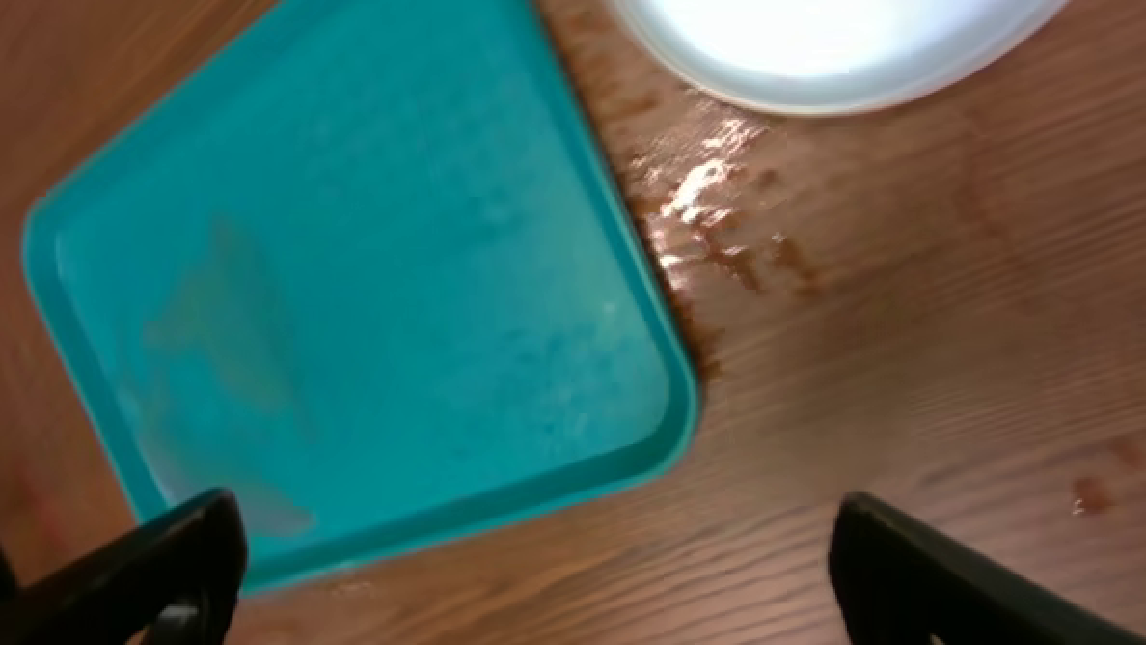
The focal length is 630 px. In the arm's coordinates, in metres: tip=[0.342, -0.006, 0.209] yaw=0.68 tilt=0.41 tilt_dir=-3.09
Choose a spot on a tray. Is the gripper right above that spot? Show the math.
Tray: at (350, 298)
Going straight down, the gripper lands at: (691, 287)
Gap right in the image: about -0.193 m
Gap up in the image: about -0.019 m
Image right, in the arm's axes = (cos(yaw), sin(yaw)) = (cos(0.68), sin(0.68)) = (0.778, 0.629)
Image up, in the arm's axes = (-sin(yaw), cos(yaw)) = (-0.629, 0.778)
Move = gap right * image right + gap up * image up = -0.193 * (0.778, 0.629) + (-0.019) * (-0.629, 0.778) = (-0.138, -0.136) m
Target = tip + move = (0.342, -0.006) + (-0.138, -0.136) = (0.204, -0.142) m
Length of the move = sqrt((-0.138)^2 + (-0.136)^2) = 0.194 m
Lined up (within 0.02 m)? 0.194 >= 0.02, so no
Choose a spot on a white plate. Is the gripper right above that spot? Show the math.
White plate: at (813, 33)
Going straight down, the gripper lands at: (691, 287)
Gap right in the image: about 0.044 m
Gap up in the image: about 0.110 m
Image right, in the arm's axes = (cos(yaw), sin(yaw)) = (cos(0.68), sin(0.68)) = (0.778, 0.629)
Image up, in the arm's axes = (-sin(yaw), cos(yaw)) = (-0.629, 0.778)
Move = gap right * image right + gap up * image up = 0.044 * (0.778, 0.629) + 0.110 * (-0.629, 0.778) = (-0.035, 0.113) m
Target = tip + move = (0.342, -0.006) + (-0.035, 0.113) = (0.307, 0.107) m
Length of the move = sqrt((-0.035)^2 + 0.113^2) = 0.118 m
Lined up (within 0.02 m)? 0.118 >= 0.02, so no
